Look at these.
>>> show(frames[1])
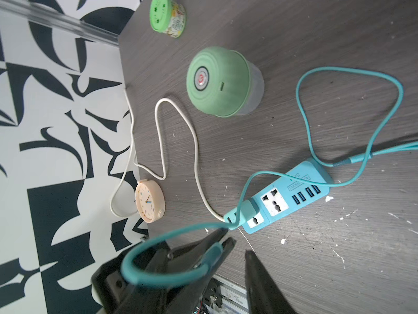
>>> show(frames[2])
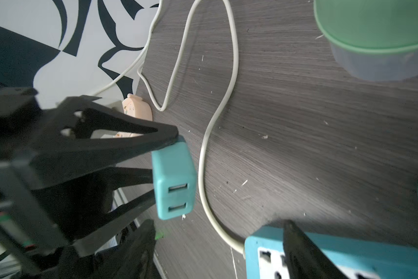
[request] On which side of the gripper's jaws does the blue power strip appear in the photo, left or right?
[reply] right
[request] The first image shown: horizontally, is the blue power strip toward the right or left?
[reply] right
